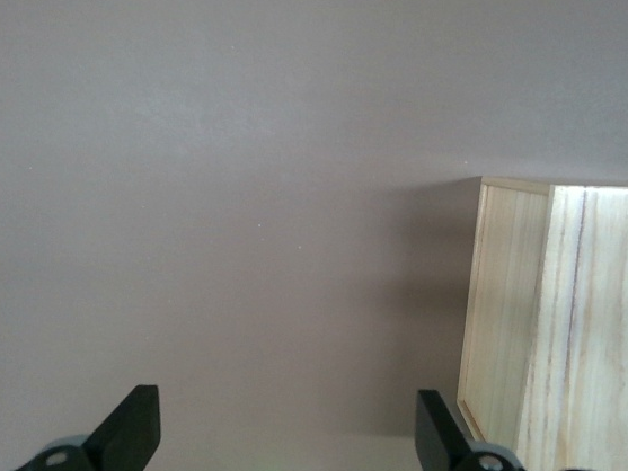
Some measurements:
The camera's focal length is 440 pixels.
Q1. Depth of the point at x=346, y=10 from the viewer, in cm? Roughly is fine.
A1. 59 cm

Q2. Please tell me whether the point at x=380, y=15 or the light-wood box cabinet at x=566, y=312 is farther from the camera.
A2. The point at x=380, y=15

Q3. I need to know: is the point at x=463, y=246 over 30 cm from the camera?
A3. Yes

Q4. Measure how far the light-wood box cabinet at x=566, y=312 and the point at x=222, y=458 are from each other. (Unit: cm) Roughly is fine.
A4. 57 cm

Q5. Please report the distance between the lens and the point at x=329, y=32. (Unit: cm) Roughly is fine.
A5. 59 cm

